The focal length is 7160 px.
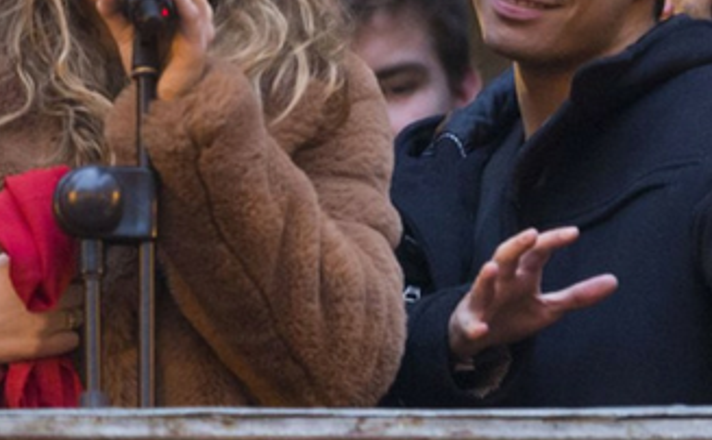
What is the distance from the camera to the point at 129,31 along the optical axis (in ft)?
30.4

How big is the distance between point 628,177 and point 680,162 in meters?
0.14

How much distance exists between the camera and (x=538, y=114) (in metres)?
10.9

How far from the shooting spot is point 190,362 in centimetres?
967

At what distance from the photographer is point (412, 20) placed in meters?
13.6

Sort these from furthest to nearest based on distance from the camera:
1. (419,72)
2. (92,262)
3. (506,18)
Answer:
1. (419,72)
2. (506,18)
3. (92,262)

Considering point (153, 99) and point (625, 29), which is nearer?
point (153, 99)

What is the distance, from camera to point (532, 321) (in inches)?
375

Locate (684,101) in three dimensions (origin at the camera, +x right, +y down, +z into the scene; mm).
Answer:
(466, -168, 10156)

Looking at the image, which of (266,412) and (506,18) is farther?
(506,18)

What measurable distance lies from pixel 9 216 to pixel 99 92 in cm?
79

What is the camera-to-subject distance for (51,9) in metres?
10.3

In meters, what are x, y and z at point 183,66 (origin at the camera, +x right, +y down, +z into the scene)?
(-0.22, -0.20, 9.21)

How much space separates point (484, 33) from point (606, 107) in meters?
0.76

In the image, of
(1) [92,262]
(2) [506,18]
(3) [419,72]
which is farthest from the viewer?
(3) [419,72]

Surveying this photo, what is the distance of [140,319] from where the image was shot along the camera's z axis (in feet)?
29.6

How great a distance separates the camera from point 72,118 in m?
10.0

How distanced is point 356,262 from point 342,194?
439 mm

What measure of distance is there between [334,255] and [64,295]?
0.36 m

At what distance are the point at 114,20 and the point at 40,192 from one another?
0.26 meters

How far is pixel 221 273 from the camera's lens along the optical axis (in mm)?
9313

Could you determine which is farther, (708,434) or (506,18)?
(506,18)

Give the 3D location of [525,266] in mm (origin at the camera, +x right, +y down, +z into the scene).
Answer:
(221, 61, 9299)
